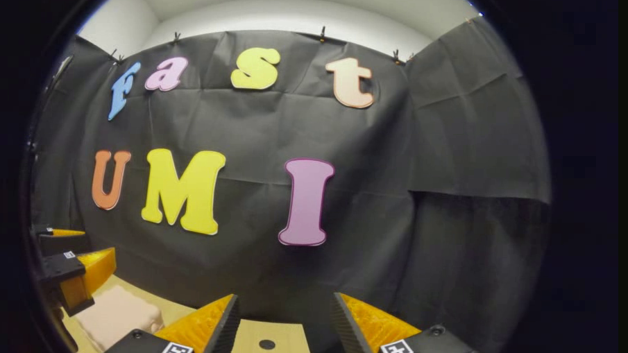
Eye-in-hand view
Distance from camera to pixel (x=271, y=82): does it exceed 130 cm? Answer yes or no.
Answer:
No
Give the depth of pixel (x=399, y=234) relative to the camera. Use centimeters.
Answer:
82.4 cm
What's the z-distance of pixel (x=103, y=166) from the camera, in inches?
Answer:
26.9 in
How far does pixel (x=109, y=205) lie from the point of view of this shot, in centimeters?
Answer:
66.6 cm
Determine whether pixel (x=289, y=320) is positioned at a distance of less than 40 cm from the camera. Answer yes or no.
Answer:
No
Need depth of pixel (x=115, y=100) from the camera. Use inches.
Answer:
28.4 in
